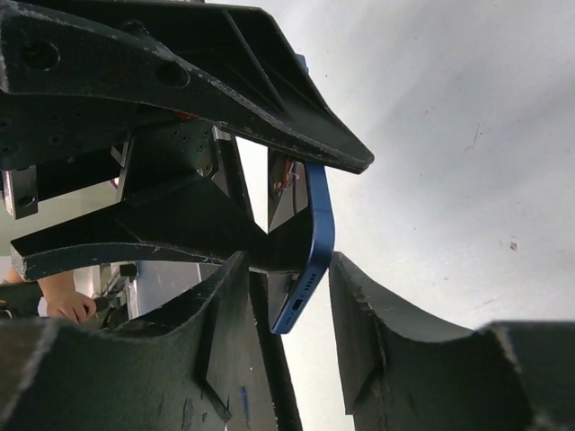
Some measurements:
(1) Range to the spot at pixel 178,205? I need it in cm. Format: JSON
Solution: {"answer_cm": 18.5}
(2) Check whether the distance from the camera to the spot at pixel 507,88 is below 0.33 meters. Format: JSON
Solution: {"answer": true}
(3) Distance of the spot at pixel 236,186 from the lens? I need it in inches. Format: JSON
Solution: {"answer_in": 17.8}
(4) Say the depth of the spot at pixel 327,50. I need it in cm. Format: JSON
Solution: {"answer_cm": 32.1}
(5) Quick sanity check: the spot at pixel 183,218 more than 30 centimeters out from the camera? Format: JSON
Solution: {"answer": false}
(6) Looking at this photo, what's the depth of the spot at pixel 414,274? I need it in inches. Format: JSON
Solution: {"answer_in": 9.8}
